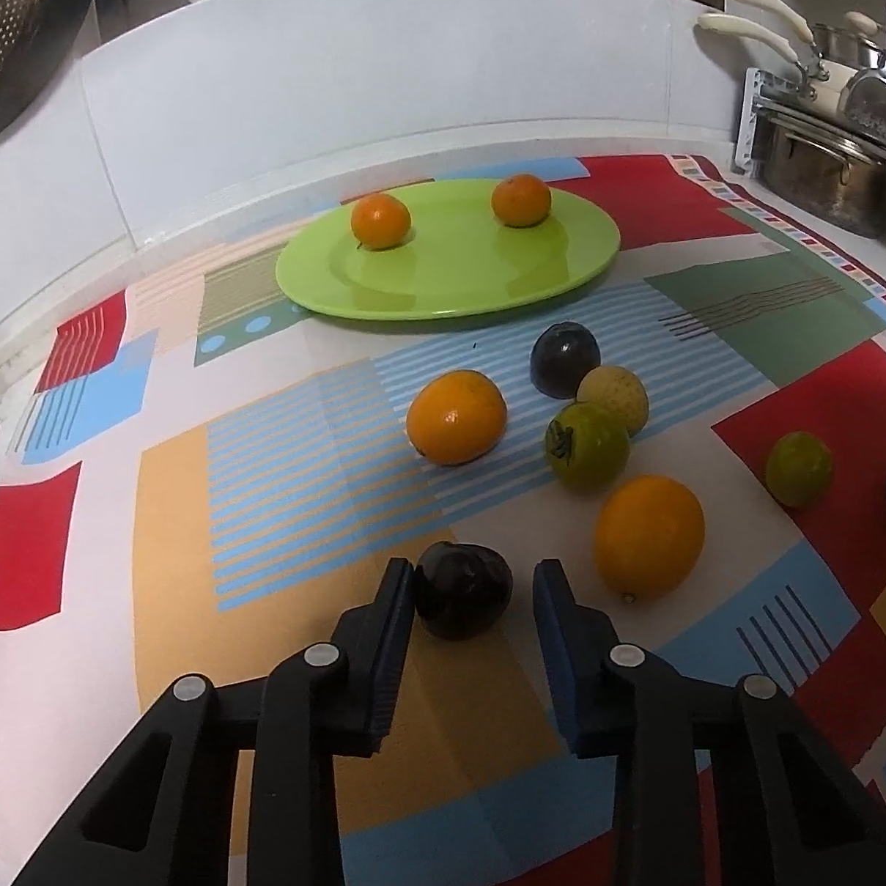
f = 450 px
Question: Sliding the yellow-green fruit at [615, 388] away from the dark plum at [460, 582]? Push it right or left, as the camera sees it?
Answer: right

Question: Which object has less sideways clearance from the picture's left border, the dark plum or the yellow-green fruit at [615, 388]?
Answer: the dark plum

